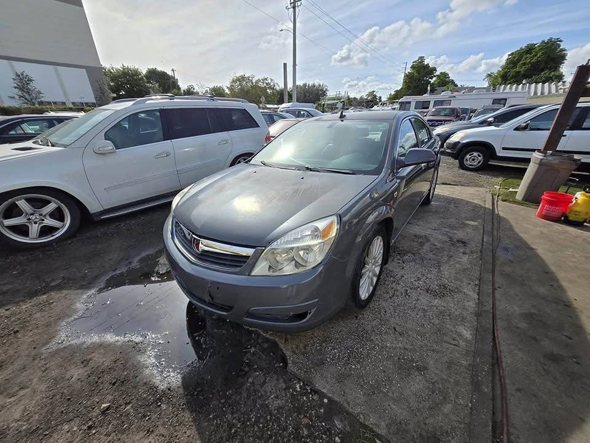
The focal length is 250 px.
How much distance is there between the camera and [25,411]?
4.99 ft

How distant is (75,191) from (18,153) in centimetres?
72

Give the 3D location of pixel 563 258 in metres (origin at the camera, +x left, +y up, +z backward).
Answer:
(-3.17, -0.44, -2.97)

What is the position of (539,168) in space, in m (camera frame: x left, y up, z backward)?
(-4.32, 0.93, -4.45)

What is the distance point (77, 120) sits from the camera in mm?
3820

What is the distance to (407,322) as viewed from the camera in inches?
83.3

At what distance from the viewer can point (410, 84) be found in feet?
145

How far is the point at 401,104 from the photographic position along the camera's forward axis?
24172 mm

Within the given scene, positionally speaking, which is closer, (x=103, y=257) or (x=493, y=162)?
(x=103, y=257)

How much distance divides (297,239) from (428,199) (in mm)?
3831

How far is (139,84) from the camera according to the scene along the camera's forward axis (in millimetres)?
39875

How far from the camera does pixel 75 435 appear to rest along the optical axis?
1407mm

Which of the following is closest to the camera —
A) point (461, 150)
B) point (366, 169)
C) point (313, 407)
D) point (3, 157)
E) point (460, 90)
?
point (313, 407)

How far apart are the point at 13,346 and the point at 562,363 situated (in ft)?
13.4

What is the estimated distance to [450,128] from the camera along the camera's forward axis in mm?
9086

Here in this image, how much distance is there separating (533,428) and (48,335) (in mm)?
3409

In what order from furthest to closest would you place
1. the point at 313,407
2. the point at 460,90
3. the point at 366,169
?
1. the point at 460,90
2. the point at 366,169
3. the point at 313,407

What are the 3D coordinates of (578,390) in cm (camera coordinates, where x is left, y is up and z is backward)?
(-181, -108, -161)

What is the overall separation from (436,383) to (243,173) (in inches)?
89.9

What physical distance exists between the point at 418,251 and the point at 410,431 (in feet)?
6.82

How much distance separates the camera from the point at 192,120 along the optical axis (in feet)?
14.4

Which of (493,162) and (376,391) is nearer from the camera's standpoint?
(376,391)

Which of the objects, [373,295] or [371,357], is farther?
[373,295]
